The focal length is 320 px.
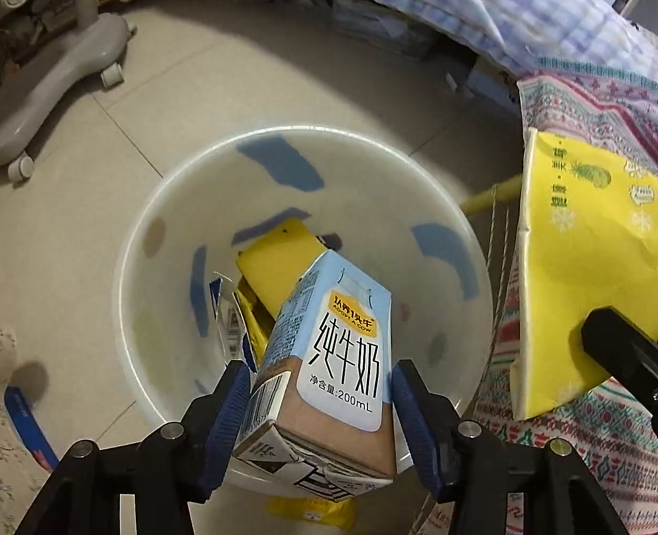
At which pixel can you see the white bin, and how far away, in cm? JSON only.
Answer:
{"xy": [143, 267], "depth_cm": 14.7}

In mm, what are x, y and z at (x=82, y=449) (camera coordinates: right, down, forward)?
(-66, 48, 57)

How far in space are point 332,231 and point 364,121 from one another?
46.9cm

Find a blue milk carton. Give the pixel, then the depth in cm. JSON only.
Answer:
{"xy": [328, 367], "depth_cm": 10.2}

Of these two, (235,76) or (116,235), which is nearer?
(116,235)

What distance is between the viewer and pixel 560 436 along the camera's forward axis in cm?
12.8

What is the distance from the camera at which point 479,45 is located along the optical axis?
16.01 inches

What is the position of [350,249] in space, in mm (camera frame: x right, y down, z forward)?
(19, -15, 278)

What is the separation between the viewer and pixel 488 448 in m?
0.06

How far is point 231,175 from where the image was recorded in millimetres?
180

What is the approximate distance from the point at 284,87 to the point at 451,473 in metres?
0.76

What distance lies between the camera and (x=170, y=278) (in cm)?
17.7

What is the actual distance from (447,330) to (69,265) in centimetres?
60.6

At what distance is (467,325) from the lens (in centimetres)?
16.6

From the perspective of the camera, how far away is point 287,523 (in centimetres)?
35.9

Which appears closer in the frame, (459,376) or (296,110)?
(459,376)

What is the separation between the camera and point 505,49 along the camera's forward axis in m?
0.37

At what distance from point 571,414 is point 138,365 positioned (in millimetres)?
230
